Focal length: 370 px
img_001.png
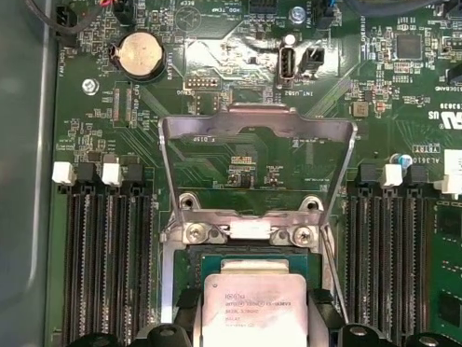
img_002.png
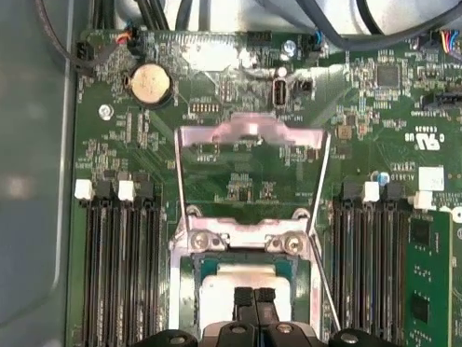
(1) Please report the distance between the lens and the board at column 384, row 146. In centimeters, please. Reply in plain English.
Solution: About 18.9 cm.
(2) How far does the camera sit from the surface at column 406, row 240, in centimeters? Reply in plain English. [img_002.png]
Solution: 18.0 cm from the camera.
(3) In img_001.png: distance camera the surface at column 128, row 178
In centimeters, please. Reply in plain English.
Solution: It's 15.0 cm away.
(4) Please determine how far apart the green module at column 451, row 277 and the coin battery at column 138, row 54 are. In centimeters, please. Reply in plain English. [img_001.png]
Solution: I get 15.9 cm.
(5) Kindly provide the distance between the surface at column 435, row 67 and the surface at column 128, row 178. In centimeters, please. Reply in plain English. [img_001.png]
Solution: That's roughly 14.6 cm.
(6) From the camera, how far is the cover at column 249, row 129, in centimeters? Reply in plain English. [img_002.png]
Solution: Around 18.8 cm.
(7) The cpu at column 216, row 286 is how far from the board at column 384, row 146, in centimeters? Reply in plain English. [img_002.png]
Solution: Around 10.9 cm, point to point.
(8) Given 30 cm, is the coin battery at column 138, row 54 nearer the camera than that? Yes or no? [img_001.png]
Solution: Yes
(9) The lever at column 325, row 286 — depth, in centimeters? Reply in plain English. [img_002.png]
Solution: 18.6 cm.
